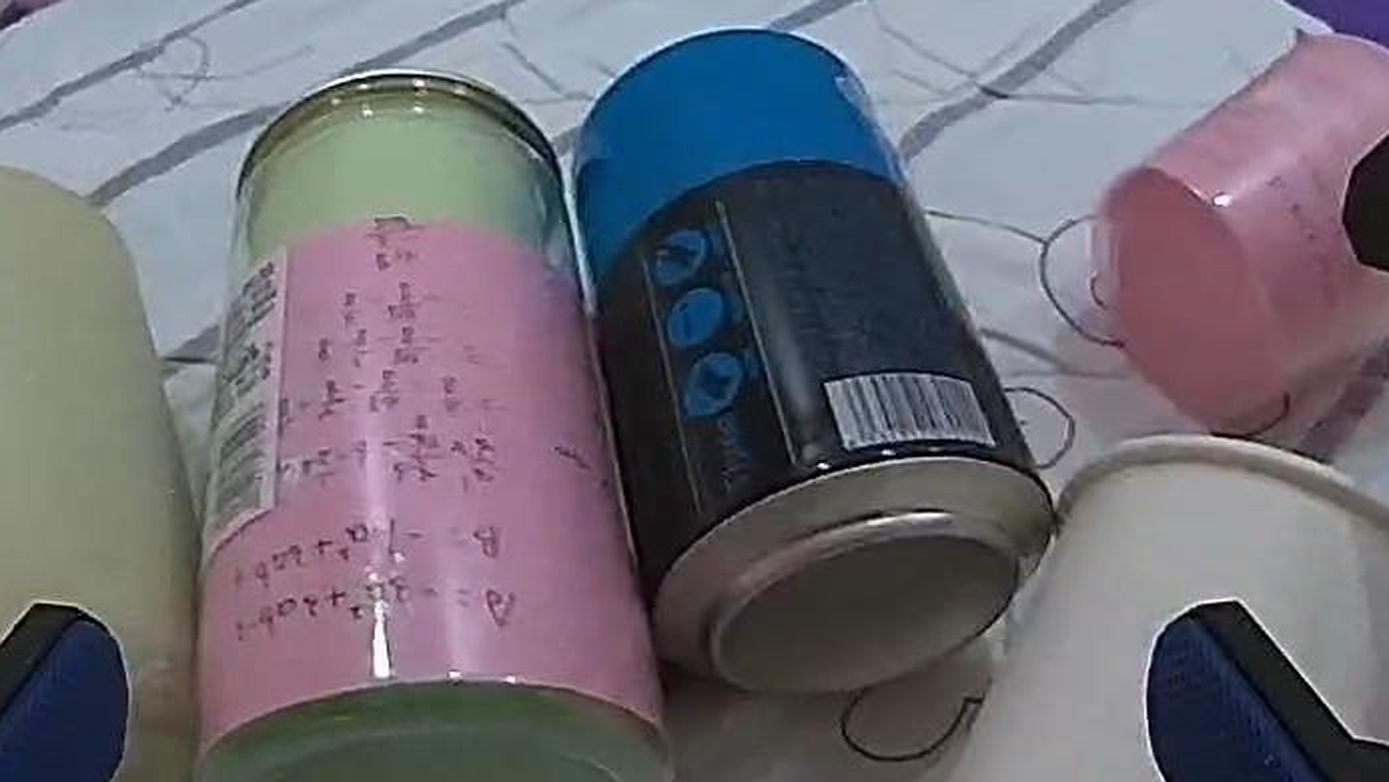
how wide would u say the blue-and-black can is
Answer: ~5.8 centimetres
